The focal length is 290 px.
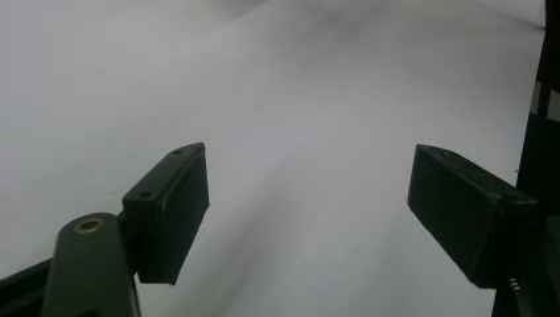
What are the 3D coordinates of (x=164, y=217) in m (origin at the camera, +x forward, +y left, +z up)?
(0.069, 0.028, -0.014)

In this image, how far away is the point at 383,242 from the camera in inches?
6.54

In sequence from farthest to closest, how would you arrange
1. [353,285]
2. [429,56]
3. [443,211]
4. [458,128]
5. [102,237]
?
1. [429,56]
2. [458,128]
3. [353,285]
4. [443,211]
5. [102,237]

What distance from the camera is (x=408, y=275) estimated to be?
159mm

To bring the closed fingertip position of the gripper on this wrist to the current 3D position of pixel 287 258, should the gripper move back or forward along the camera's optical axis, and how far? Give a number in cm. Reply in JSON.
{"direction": "forward", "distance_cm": 3.9}

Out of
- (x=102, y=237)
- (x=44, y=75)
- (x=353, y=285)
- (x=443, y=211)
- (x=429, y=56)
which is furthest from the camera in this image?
(x=429, y=56)

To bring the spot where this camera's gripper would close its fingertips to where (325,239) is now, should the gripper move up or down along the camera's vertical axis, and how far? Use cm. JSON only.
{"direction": "down", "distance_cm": 4.3}

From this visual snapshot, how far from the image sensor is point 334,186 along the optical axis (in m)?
0.178

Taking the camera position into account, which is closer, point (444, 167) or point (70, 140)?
point (444, 167)

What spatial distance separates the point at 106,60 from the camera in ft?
0.637

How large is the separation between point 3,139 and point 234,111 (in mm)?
127

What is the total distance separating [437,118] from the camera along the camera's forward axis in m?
0.226

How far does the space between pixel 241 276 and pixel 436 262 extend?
0.372ft

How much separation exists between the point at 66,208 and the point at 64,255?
10.6 centimetres

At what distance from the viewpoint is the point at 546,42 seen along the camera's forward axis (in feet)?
1.028

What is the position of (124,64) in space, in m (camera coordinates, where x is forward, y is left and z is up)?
(0.196, 0.107, 0.065)

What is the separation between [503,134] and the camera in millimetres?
231

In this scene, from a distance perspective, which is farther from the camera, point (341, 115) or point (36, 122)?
point (341, 115)

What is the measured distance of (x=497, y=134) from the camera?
23.0 centimetres

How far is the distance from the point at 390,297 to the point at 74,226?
0.148m

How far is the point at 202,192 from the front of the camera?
0.320ft

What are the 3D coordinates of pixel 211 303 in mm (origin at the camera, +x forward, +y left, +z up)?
(134, 32, -68)

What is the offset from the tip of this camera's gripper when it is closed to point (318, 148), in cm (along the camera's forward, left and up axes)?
(7.9, -1.6, 0.9)

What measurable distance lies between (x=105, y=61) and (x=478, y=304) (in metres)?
0.276

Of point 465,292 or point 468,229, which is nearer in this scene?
point 468,229

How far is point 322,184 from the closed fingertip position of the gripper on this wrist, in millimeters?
69

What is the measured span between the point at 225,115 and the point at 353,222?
0.105 m
